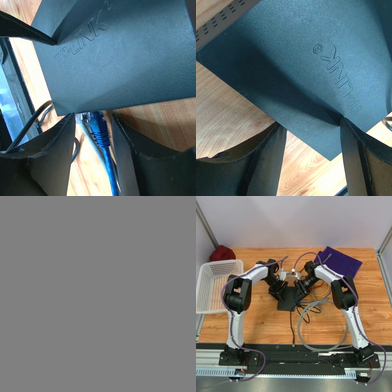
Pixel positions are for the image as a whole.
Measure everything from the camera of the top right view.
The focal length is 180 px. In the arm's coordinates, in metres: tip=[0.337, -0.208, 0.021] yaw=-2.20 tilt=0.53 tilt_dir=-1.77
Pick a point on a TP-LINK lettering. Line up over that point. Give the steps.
TP-LINK lettering: pixel (341, 83)
Where the gripper would land: (312, 122)
Gap right in the image ≈ 0.015 m
Gap up in the image ≈ 0.041 m
Image right, in the arm's axes = (cos(yaw), sin(yaw)) = (cos(-2.20), sin(-2.20)) = (-0.589, -0.808)
Image up, in the arm's axes = (-sin(yaw), cos(yaw)) = (0.808, -0.589)
Move = gap right · image right + gap up · image up = 0.015 · (-0.589, -0.808) + 0.041 · (0.808, -0.589) = (0.024, -0.036) m
New position = tip + move = (0.337, -0.208) + (0.024, -0.036) = (0.361, -0.244) m
Distance to move = √(0.024² + (-0.036)²) = 0.043 m
Lined up already (within 0.02 m)? 0.043 ≥ 0.02, so no
